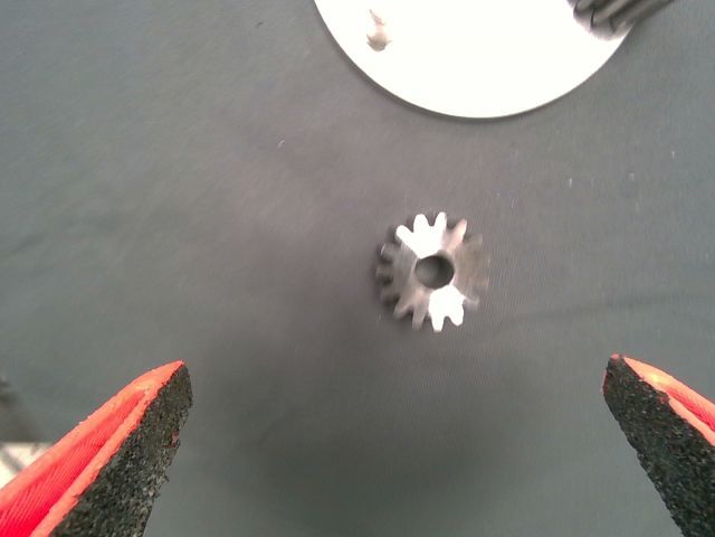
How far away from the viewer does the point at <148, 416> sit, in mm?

79 mm.

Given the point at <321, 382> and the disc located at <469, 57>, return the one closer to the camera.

The disc located at <469, 57>.

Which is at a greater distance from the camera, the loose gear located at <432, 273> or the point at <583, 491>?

The point at <583, 491>.

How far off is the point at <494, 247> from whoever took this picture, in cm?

18.4 cm.

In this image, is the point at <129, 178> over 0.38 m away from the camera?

No.

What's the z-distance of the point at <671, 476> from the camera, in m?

0.076 m.

